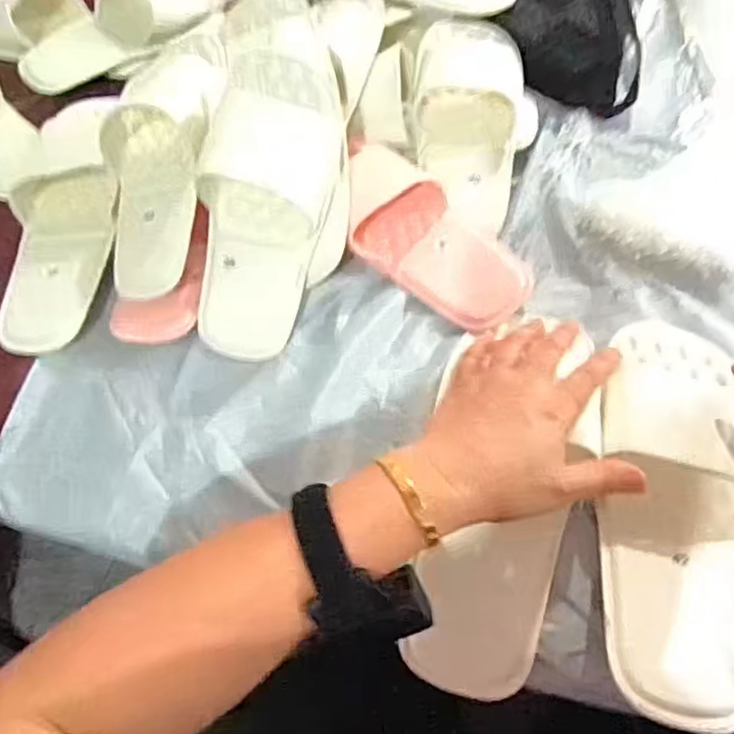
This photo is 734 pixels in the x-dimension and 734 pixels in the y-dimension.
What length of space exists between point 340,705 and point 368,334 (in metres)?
0.277

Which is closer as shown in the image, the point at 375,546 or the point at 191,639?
the point at 191,639

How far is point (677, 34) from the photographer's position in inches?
25.06

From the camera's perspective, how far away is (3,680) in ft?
0.879

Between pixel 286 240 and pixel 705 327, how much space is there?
34.2cm

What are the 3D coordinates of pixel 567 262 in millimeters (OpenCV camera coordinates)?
(170, -89, 521)

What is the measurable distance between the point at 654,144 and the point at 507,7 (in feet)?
0.653

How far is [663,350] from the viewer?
46.9 centimetres

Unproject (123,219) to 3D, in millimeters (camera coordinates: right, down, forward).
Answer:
(-204, -124, 514)

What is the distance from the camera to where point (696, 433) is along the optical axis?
410mm

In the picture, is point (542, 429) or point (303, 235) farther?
point (303, 235)

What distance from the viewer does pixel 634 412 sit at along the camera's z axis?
43.3 cm

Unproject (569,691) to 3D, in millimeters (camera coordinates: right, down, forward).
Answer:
(130, 208, 394)

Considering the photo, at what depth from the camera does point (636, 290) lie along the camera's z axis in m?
0.504

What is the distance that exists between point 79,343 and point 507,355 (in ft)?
1.144

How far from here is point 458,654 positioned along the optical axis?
0.391 meters

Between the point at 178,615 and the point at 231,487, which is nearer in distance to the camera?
the point at 178,615

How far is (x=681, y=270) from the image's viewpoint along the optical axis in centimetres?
50.7

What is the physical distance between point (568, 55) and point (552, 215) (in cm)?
18.2

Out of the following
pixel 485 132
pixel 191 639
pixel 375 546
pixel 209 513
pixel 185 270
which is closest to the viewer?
pixel 191 639

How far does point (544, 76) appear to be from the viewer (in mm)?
613

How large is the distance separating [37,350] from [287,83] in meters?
0.297

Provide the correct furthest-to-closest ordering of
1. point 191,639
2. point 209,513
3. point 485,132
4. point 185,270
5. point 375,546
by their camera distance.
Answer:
point 485,132 → point 185,270 → point 209,513 → point 375,546 → point 191,639
